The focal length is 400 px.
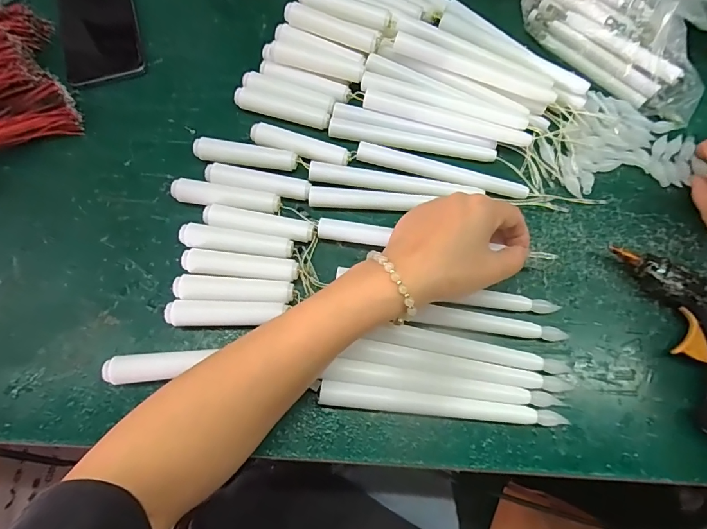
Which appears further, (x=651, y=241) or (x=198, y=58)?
(x=198, y=58)

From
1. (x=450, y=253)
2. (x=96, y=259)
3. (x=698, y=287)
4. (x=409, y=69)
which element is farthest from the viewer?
(x=409, y=69)

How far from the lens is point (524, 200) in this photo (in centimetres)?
34.5

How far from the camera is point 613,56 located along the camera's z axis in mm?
369

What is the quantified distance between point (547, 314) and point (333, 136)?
0.767 ft

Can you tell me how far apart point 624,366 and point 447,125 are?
9.49 inches

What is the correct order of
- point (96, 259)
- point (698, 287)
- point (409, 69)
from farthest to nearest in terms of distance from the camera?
point (409, 69) > point (96, 259) > point (698, 287)

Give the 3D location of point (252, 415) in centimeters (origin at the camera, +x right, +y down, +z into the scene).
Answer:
(-5.8, 8.7, 23.3)

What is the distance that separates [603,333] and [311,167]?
26.6 centimetres

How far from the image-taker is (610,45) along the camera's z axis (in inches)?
14.51

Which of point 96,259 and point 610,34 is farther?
point 610,34

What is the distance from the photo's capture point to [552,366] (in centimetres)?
29.9

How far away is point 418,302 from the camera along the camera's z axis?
24.5 centimetres

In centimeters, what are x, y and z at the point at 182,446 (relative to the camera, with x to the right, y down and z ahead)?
(-9.3, 9.9, 21.9)

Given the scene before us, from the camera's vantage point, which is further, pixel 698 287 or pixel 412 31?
pixel 412 31

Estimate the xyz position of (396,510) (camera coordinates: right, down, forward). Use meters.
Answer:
(0.047, 0.268, 0.439)

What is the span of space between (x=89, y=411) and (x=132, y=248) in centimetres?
12.7

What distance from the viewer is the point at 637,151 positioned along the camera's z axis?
36.0 cm

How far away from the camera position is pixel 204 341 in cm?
31.0

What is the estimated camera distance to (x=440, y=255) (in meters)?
0.248

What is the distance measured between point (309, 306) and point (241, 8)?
1.145 ft

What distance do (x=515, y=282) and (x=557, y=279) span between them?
0.035 m

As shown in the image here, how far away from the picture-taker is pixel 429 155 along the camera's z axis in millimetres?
370
